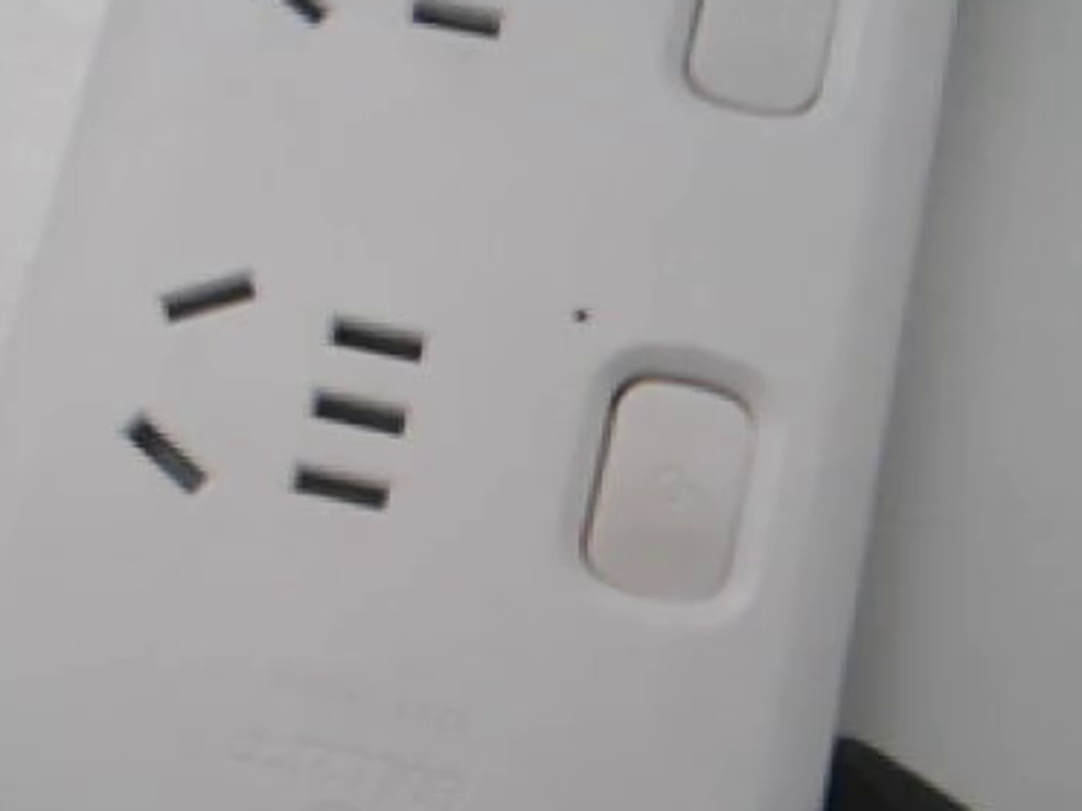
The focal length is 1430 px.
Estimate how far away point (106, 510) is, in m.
0.110
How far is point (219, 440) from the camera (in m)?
0.111
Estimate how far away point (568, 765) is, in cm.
10.6
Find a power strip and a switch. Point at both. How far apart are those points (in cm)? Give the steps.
Power strip: at (373, 617), depth: about 10.8 cm
Switch: at (670, 486), depth: about 11.2 cm
Gap in the image plane: about 2.5 cm
Depth gap = 11.2 - 10.8 = 0.4 cm
Distance = sqrt(gap in the image plane^2 + depth gap^2) = sqrt(2.5^2 + 0.4^2) = 2.5 cm
